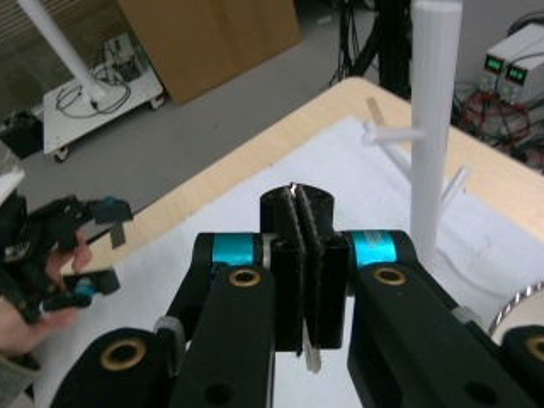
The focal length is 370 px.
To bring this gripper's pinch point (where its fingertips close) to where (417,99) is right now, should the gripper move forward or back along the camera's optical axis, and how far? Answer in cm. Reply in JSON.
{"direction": "forward", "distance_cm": 9.0}

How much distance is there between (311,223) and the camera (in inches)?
3.59

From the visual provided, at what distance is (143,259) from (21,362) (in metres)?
0.166

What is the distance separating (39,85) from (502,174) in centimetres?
247.0

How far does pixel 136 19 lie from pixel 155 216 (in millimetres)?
1311

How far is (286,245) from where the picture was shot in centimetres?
8.5

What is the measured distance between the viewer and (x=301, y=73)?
5.790 feet

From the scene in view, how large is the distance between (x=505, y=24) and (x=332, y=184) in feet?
5.605

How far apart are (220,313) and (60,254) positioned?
37.4 cm

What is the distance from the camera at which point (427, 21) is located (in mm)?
166

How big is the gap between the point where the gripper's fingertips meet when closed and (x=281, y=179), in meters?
0.378

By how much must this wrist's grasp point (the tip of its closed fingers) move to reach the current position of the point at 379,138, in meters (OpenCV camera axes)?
(0.053, -0.041, 0.083)

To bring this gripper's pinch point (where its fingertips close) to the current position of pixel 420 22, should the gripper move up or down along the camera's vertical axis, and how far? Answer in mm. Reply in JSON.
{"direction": "up", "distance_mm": 89}

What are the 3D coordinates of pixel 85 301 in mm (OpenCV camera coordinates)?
(-153, 80, 295)

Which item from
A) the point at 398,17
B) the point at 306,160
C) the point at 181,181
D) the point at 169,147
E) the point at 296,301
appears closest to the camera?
the point at 296,301

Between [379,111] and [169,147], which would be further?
[169,147]

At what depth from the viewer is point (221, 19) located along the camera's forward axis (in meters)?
1.670

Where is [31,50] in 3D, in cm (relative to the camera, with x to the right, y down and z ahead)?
(-135.2, -86.5, 199.8)

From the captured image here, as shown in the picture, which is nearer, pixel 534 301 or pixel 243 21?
pixel 534 301

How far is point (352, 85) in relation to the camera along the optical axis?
600 millimetres

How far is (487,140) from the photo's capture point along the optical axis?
1.240 metres

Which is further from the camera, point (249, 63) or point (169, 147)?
point (249, 63)

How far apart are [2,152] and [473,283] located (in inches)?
99.35

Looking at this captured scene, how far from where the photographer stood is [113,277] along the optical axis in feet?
0.986

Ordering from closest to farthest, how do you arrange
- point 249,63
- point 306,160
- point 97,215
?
1. point 97,215
2. point 306,160
3. point 249,63

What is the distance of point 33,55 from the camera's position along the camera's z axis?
6.618 ft

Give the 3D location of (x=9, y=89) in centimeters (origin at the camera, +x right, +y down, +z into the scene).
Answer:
(-153.2, -67.0, 206.8)
